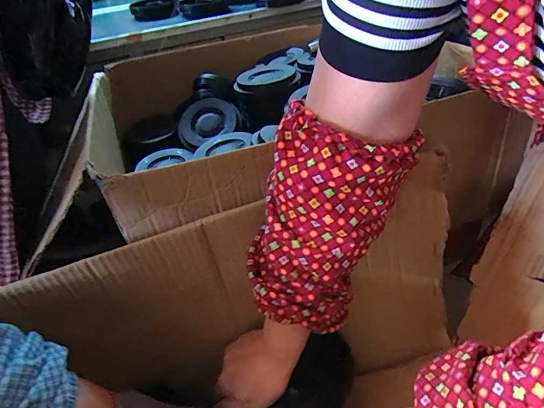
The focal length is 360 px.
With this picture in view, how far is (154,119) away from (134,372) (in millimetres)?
521

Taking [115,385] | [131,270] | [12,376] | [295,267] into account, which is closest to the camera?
[12,376]

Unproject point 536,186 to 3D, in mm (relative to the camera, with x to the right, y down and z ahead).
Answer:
(319, -21, 438)

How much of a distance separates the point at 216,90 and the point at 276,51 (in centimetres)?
19.0

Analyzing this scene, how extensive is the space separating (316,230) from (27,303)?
1.008ft

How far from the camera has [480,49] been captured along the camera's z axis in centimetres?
24.1

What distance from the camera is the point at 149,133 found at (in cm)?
78.9

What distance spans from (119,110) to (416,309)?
24.78 inches

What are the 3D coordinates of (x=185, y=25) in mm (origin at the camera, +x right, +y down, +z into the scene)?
(-200, -415, 843)

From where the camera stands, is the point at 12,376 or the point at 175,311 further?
the point at 175,311

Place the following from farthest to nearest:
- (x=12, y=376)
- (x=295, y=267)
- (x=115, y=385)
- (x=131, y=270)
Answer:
(x=115, y=385) → (x=131, y=270) → (x=295, y=267) → (x=12, y=376)

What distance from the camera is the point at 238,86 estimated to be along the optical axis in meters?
0.67

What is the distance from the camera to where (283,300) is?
33.0cm

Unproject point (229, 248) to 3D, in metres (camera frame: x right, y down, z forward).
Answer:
(-0.050, 0.053, 0.428)

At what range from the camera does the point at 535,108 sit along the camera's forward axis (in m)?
0.26

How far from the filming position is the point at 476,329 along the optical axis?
1.652 ft

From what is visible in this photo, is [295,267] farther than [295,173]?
Yes

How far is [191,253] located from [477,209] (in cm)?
42.7

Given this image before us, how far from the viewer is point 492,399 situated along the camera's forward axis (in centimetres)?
26.1

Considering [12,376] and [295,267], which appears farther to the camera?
[295,267]

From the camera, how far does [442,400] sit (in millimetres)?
279

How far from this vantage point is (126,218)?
407 millimetres

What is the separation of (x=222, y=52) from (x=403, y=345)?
2.285ft
